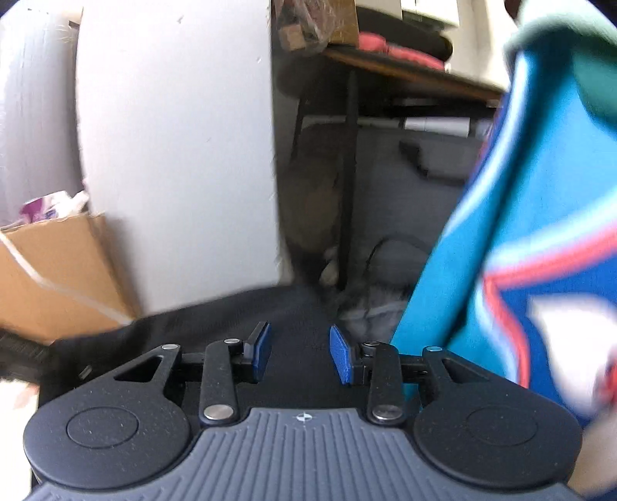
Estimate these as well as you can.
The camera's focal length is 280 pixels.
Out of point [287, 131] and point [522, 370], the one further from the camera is point [287, 131].
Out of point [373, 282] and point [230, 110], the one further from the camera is point [373, 282].
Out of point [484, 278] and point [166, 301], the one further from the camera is point [166, 301].
